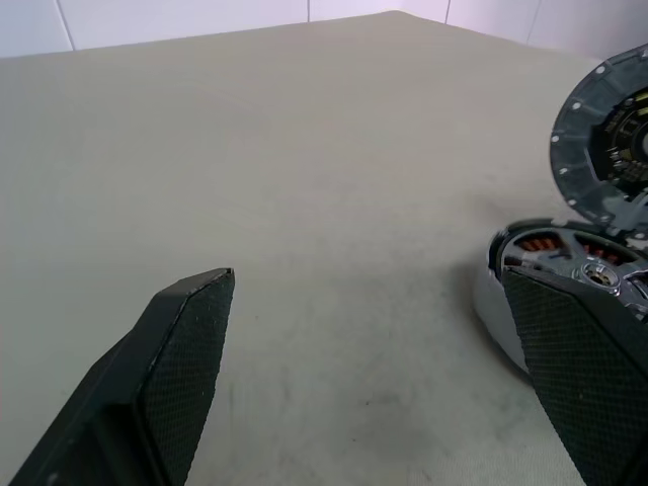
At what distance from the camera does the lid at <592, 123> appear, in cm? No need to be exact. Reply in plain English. The lid at <592, 123> has a depth from the camera of 18 cm.
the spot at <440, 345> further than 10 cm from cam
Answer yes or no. Yes.
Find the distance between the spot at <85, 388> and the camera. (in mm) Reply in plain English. The z-distance from the camera to the spot at <85, 388> is 60 mm.
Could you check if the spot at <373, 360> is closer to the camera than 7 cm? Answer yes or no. No.
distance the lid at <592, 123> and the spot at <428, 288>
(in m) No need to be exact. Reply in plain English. distance from the lid at <592, 123> to the spot at <428, 288> is roughly 0.10 m
